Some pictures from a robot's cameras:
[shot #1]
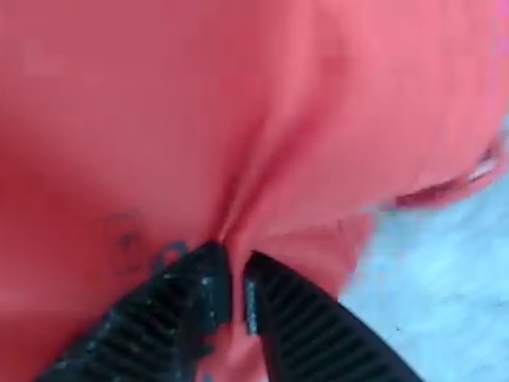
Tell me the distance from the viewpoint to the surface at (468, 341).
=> 219 mm
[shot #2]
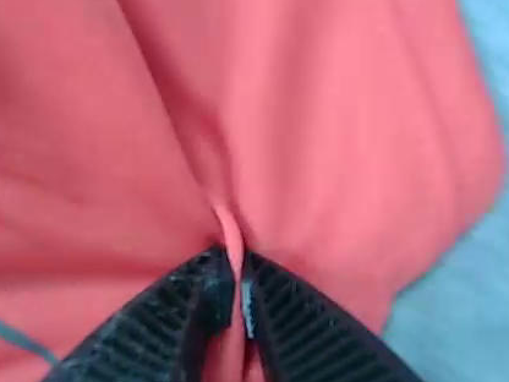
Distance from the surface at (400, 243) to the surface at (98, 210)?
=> 67 mm
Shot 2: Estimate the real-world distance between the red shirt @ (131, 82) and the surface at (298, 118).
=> 36 mm
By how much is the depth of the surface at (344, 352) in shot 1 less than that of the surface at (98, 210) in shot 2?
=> 28 mm
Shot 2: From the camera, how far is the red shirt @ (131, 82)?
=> 118 mm
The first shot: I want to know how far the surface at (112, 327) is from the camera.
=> 102 mm
